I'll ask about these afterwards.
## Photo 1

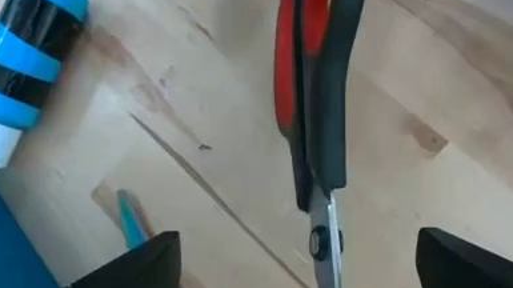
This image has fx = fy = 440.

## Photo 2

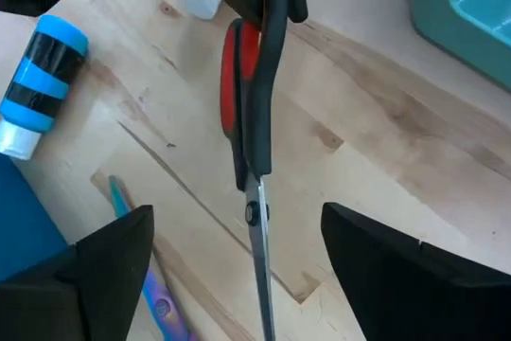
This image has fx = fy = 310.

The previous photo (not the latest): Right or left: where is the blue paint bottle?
left

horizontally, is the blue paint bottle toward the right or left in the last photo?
left

